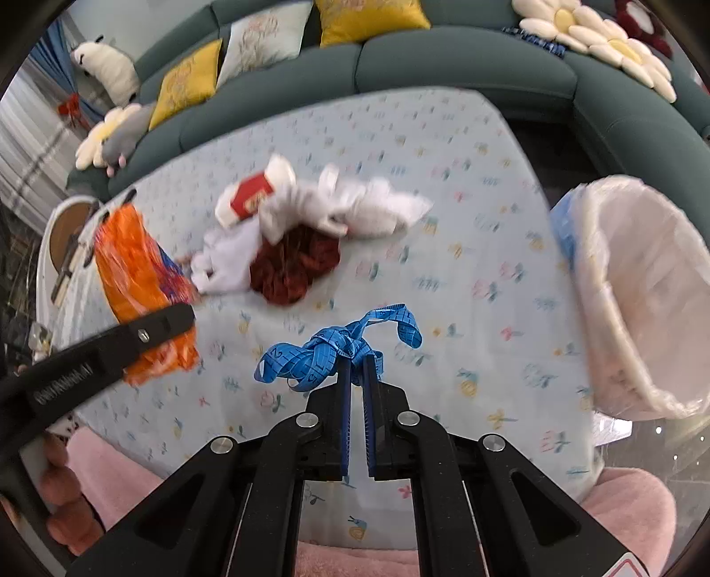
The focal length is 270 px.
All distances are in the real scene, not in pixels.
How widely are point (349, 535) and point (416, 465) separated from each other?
15.0 centimetres

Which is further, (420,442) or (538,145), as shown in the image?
(538,145)

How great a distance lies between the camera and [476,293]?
19.7 cm

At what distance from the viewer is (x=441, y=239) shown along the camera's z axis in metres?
0.224

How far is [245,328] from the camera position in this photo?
23.6cm

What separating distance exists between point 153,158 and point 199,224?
0.949m

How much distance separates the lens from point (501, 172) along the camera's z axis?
238 mm

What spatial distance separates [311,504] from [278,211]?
8.77 inches

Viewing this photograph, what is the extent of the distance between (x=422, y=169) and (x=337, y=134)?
148 millimetres

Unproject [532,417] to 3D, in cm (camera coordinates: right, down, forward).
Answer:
(12.2, 8.3, 15.0)

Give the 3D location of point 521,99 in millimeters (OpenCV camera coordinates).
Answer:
(485, -587, 542)

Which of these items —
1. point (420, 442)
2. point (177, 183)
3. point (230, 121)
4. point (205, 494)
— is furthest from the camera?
point (230, 121)

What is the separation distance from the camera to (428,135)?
0.286 m

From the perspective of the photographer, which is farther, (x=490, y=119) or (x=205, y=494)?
(x=490, y=119)

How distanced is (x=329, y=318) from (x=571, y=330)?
0.195 m

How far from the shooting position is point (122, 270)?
9.6 centimetres

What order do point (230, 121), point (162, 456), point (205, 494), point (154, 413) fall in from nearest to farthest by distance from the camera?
point (205, 494) < point (162, 456) < point (154, 413) < point (230, 121)

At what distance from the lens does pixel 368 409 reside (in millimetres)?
88

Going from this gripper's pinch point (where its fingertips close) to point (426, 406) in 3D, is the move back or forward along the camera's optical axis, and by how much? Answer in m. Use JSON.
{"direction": "forward", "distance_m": 0.045}

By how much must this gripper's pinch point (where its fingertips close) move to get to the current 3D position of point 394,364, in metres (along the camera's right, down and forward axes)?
(0.026, 0.011, 0.063)

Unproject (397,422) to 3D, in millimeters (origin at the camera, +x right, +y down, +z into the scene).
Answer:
(13, 39, 79)

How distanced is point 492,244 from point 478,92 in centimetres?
68.2

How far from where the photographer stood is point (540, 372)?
0.161 m

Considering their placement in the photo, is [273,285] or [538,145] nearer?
[273,285]

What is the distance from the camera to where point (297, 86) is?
64.0 cm

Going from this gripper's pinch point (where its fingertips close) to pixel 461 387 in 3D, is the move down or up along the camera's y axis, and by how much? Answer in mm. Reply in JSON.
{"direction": "down", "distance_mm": 25}

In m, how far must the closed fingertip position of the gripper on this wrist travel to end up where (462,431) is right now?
0.094
